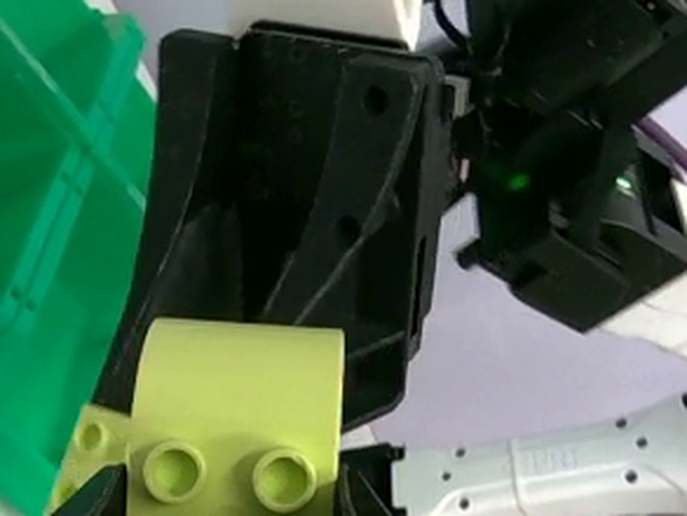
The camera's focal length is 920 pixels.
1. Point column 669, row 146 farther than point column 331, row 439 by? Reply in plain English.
Close to 27.3 cm.
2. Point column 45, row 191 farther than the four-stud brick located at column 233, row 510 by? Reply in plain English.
Close to 34.9 cm.
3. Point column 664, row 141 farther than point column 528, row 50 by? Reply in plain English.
Close to 10.6 cm.
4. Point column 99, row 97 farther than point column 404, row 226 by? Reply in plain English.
Close to 28.3 cm.
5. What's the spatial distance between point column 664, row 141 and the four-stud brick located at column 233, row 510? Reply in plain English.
About 32.5 cm, straight-line.
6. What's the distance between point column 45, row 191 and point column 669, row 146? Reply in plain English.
Looks like 30.2 cm.
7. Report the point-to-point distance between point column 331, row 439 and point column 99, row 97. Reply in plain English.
That's roughly 44.4 cm.
